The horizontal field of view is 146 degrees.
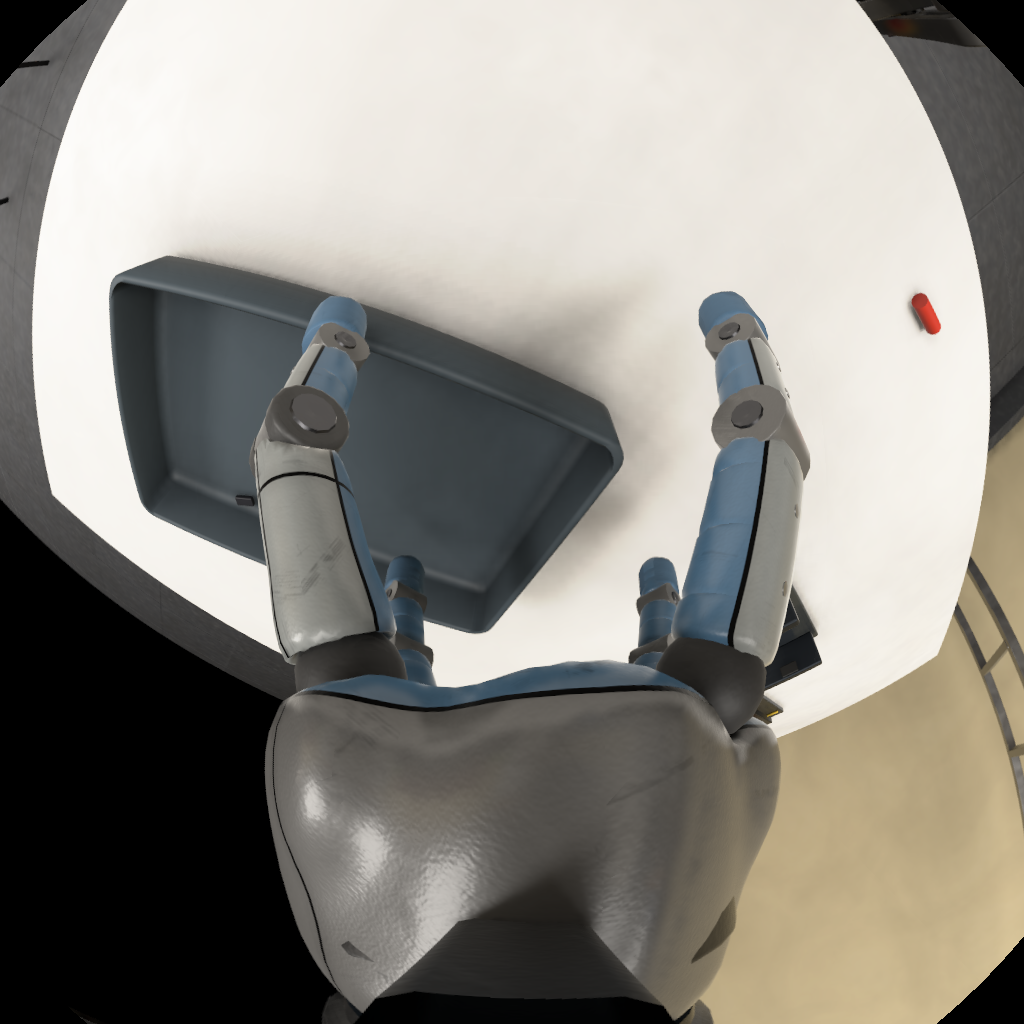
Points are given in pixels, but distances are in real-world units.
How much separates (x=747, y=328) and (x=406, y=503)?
166 millimetres

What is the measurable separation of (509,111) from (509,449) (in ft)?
0.444

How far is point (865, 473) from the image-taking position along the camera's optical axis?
0.170 meters

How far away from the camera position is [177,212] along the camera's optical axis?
9.3 centimetres

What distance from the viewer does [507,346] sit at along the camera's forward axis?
0.145m

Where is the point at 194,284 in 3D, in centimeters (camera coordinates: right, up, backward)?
(-11.1, 8.0, -9.3)

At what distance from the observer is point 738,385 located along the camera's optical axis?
0.062 metres

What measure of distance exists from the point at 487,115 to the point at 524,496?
161mm

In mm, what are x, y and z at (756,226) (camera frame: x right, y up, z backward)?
(90, 105, -101)

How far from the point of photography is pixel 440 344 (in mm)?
127

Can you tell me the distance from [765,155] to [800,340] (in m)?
0.079

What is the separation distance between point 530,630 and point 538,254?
0.783 feet

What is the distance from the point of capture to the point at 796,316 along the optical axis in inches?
4.80

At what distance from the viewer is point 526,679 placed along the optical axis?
0.118ft

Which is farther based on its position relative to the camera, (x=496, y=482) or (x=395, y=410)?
(x=496, y=482)

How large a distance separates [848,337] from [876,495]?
12.0 centimetres

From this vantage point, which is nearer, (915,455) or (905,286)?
(905,286)

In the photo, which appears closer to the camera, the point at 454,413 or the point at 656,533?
the point at 454,413

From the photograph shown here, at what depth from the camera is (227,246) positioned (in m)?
0.109

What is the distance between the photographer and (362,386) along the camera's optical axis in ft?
0.499

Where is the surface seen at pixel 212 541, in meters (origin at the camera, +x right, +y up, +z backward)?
(-0.163, -0.016, -0.176)
